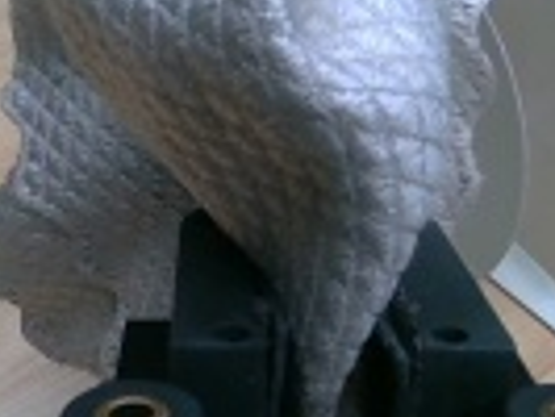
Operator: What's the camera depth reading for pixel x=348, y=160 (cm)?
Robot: 7.8 cm
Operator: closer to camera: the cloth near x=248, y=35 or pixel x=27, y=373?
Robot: The cloth near x=248, y=35
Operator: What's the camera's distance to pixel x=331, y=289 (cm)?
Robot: 8.2 cm
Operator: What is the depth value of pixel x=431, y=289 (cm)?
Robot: 8.6 cm
